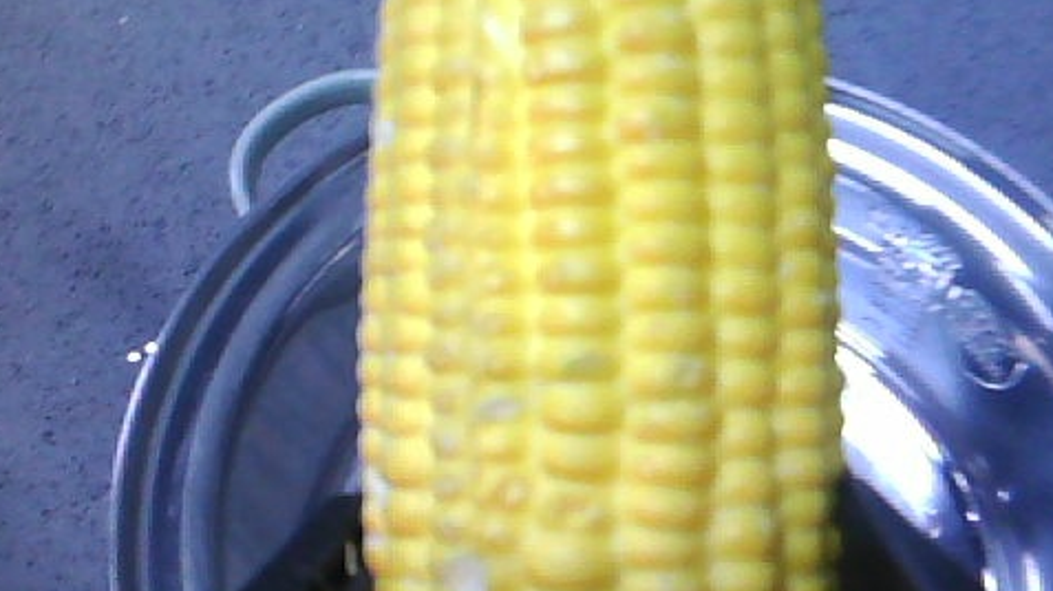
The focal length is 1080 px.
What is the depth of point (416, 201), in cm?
9.4
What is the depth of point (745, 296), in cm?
8.7
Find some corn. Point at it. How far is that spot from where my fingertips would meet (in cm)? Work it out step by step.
Where the fingertips would meet: pixel (605, 570), depth ≈ 11.7 cm
Corn: pixel (601, 384), depth ≈ 8.3 cm
Ahead = object depth - fingertip depth = 8.3 - 11.7 = -3.4 cm
Right of the fingertips ≈ -0.1 cm
Down from the fingertips ≈ -2.3 cm
Straight-line distance = √(ahead² + right² + down²) = √((-3.4)² + (-0.1)² + (-2.3)²) = 4.1 cm
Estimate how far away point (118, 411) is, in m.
0.399
